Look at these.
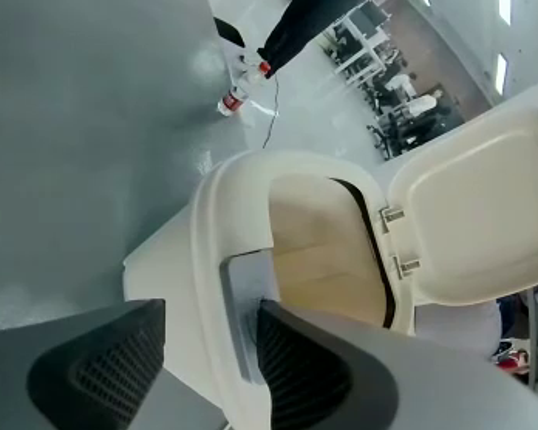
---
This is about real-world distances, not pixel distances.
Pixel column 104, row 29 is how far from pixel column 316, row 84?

2604 millimeters

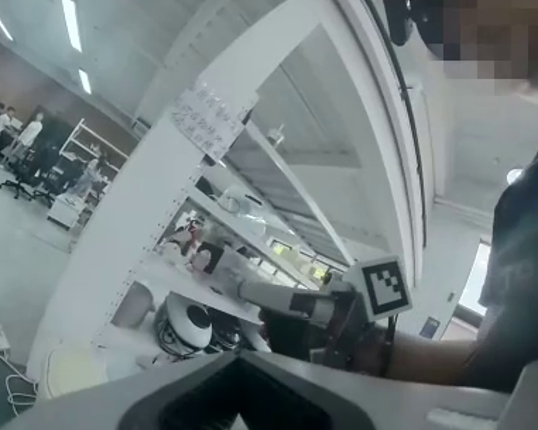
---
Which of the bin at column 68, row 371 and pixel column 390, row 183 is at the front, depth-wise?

the bin at column 68, row 371

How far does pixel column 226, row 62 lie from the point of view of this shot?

792 millimeters

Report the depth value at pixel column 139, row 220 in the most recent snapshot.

693 millimeters

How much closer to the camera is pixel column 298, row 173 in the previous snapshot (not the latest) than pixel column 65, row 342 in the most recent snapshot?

263 millimeters

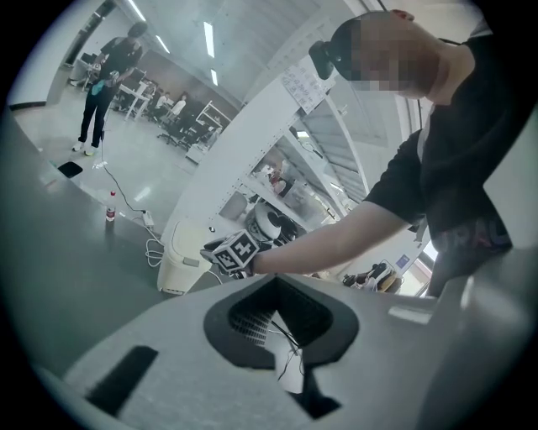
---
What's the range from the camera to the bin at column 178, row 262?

413 millimeters

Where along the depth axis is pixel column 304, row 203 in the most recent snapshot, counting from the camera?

1330 millimeters

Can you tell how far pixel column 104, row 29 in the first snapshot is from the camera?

485 millimeters

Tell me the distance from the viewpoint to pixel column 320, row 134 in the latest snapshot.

1212 millimeters

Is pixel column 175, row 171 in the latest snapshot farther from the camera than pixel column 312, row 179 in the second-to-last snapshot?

no

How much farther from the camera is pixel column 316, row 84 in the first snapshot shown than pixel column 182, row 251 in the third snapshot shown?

2184 millimeters

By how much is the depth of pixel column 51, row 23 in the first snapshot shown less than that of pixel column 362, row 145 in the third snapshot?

1461 millimeters

